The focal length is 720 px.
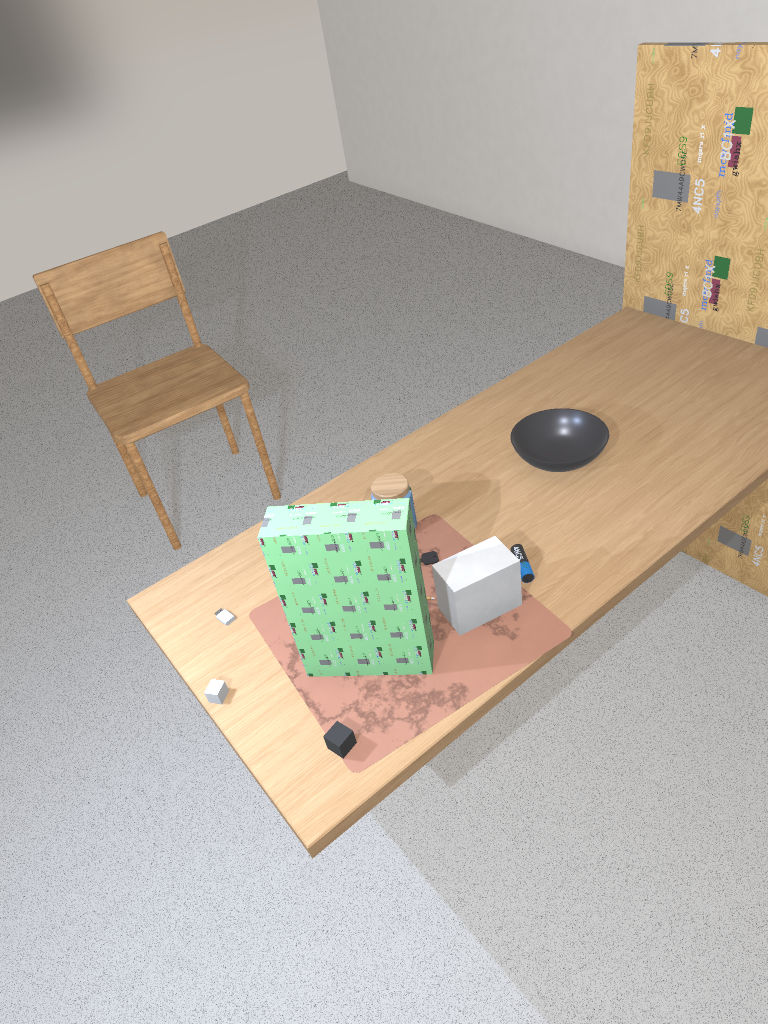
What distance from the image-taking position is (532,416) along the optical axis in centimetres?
139.0

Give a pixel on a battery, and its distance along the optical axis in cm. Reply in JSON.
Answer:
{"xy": [524, 563], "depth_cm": 113.4}

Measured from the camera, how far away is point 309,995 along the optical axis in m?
1.347

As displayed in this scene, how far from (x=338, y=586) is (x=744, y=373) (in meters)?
1.042

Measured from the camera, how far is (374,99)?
468.8 cm

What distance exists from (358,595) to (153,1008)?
1028 mm

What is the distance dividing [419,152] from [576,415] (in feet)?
12.395

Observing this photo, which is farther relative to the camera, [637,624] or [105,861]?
[637,624]

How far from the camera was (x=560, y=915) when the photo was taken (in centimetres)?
138.4

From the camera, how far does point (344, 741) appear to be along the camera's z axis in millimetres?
933

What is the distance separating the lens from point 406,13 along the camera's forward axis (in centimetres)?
405.0

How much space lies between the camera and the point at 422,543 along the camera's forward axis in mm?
1237

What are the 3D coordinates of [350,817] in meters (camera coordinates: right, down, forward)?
(-0.041, 0.377, 0.891)

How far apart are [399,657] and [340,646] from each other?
84mm

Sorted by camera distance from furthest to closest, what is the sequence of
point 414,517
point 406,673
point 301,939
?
point 301,939
point 414,517
point 406,673

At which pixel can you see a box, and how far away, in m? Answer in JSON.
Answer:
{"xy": [351, 586], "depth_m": 0.921}

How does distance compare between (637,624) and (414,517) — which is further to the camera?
(637,624)

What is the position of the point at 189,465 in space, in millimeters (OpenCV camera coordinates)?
(-753, -180, 2791)

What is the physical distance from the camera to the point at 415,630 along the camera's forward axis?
0.966 meters
